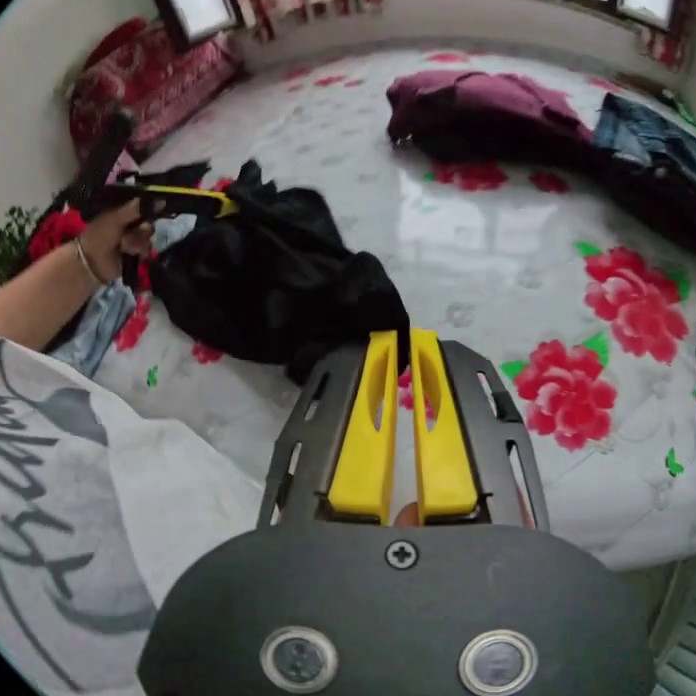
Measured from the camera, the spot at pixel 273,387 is 39.8 cm away.
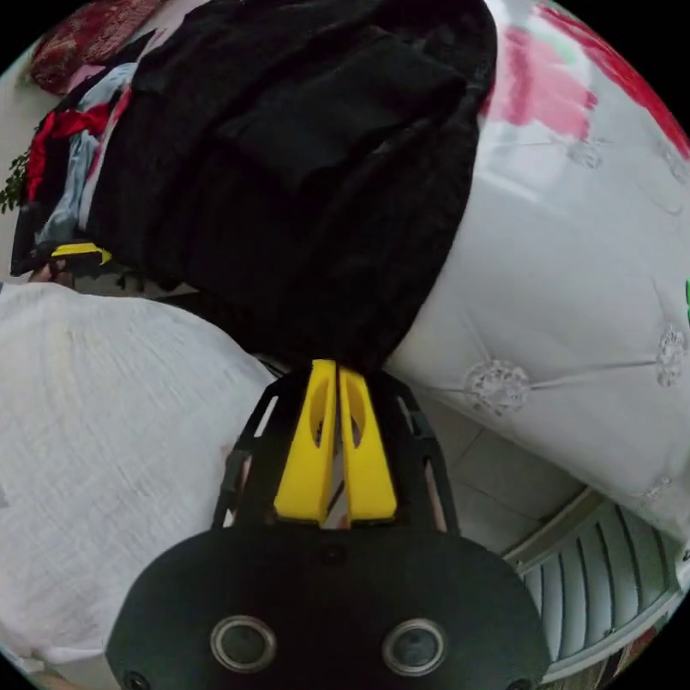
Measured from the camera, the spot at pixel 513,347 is 11.7 cm away.
